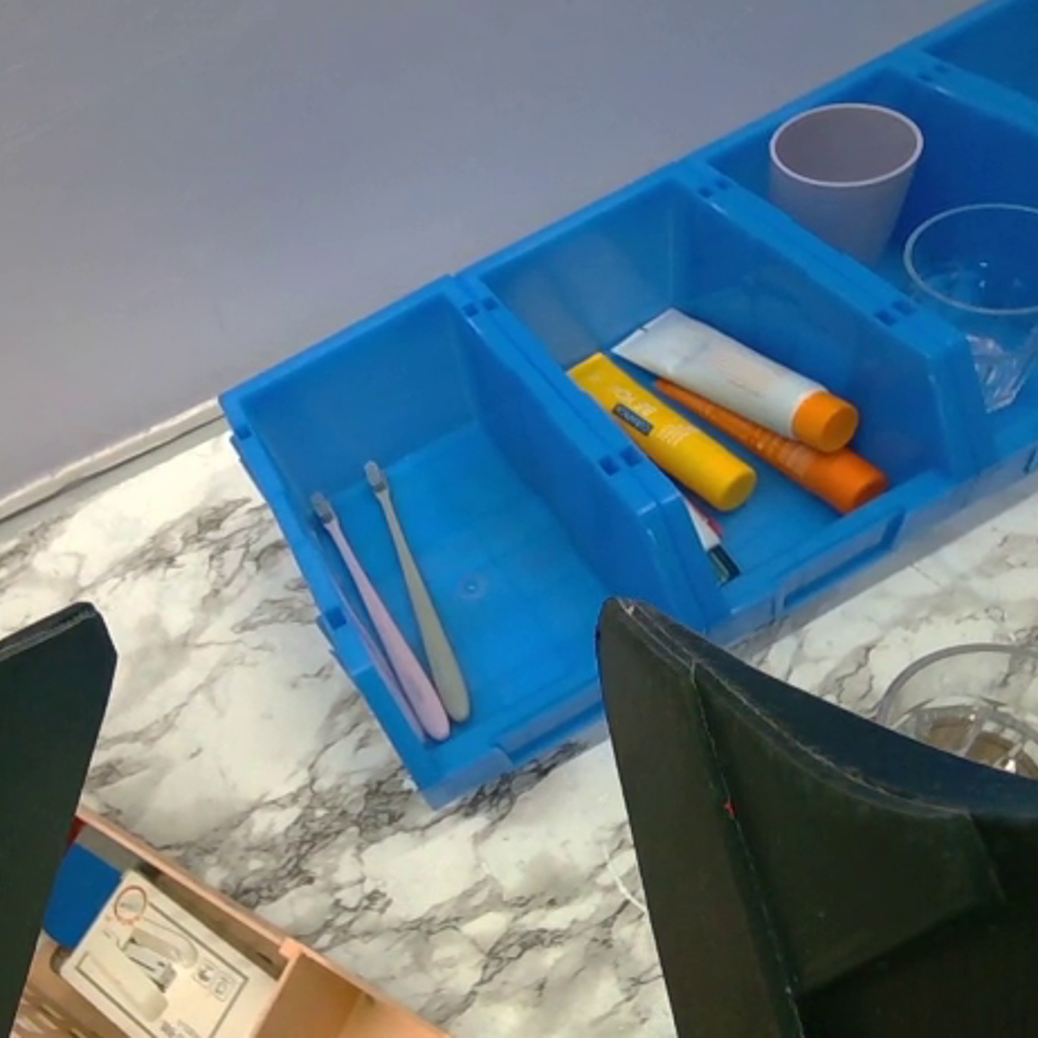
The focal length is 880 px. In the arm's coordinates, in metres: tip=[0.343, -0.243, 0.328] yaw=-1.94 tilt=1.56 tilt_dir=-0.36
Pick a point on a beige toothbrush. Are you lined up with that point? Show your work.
Beige toothbrush: pixel (443, 666)
Spot straight below the gripper: (546, 984)
Offset right in the picture ≈ -0.036 m
Offset up in the picture ≈ 0.153 m
Picture right, in the arm's axes = (cos(yaw), sin(yaw)) = (cos(-1.94), sin(-1.94)) = (-0.361, -0.933)
Picture up, in the arm's axes = (-sin(yaw), cos(yaw)) = (0.933, -0.361)
Move = offset right × picture right + offset up × picture up = -0.036 × (-0.361, -0.933) + 0.153 × (0.933, -0.361) = (0.156, -0.022) m
New position = tip + move = (0.343, -0.243) + (0.156, -0.022) = (0.499, -0.265) m
Length of the move = √(0.156² + (-0.022)²) = 0.158 m
Lined up (within 0.02 m)? 0.158 ≥ 0.02, so no
